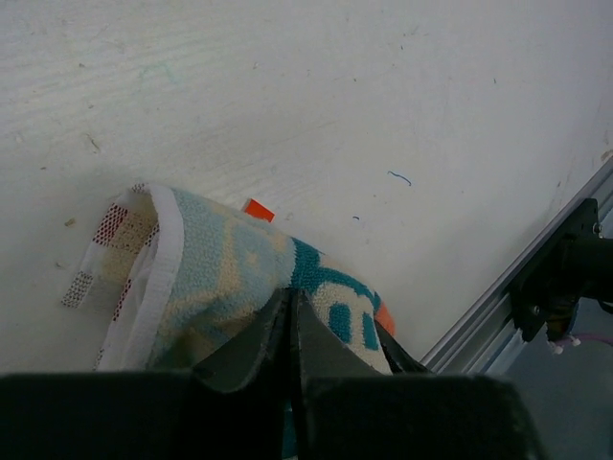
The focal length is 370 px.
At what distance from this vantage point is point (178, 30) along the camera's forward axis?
14.6 cm

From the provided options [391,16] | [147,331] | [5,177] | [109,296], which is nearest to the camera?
[147,331]

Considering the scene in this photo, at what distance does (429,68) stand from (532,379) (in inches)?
13.49

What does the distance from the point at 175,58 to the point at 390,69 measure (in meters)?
0.128

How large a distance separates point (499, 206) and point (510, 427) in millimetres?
323

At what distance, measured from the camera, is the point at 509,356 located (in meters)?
0.353

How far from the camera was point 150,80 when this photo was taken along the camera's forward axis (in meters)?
0.142

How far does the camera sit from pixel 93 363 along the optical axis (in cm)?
14.0

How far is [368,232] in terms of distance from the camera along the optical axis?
0.224 metres

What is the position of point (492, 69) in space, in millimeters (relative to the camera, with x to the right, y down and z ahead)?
(140, -127, 288)

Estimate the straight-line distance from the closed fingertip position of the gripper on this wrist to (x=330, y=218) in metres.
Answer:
0.068

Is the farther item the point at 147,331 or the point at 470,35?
the point at 470,35

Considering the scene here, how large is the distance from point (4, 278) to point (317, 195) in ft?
0.438

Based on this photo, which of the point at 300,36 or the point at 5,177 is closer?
the point at 5,177

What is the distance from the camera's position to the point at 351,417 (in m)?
0.031

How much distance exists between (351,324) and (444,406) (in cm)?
11.7

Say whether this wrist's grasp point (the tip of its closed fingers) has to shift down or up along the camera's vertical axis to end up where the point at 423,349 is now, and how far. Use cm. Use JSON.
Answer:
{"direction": "down", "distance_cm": 6.1}

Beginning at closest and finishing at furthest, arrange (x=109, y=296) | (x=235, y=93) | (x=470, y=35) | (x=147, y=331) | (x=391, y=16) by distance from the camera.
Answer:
(x=147, y=331), (x=109, y=296), (x=235, y=93), (x=391, y=16), (x=470, y=35)

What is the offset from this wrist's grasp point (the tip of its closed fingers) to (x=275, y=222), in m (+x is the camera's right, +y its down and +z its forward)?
(-0.010, -0.029, 0.035)

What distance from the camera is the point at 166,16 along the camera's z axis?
14.3 centimetres

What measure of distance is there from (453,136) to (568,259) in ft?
0.691

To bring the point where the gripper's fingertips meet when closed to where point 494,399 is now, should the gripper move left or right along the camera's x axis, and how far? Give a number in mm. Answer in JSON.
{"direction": "right", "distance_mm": 24}

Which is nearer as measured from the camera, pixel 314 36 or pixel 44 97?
pixel 44 97

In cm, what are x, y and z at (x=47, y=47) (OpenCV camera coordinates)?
(-8.8, -6.1, 12.2)

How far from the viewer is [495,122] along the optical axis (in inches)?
11.77

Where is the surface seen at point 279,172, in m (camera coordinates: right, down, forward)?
(-0.016, -0.029, 0.182)

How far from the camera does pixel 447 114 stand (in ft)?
0.850
